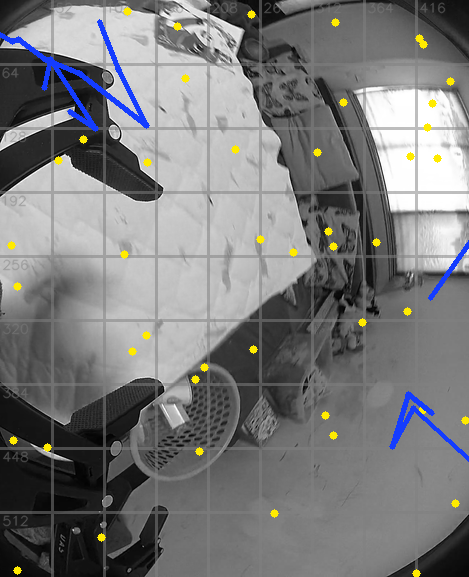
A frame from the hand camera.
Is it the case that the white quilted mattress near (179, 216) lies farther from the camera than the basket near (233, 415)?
No

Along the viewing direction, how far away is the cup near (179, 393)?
427 millimeters

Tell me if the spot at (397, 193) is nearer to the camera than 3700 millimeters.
Yes

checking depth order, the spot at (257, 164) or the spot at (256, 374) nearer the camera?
The spot at (257, 164)

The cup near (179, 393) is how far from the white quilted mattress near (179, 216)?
350 millimeters

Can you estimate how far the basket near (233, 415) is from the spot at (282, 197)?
534 millimeters

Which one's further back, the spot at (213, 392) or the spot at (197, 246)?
The spot at (213, 392)

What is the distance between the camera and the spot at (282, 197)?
509 millimeters

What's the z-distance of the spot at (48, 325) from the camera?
172 millimeters

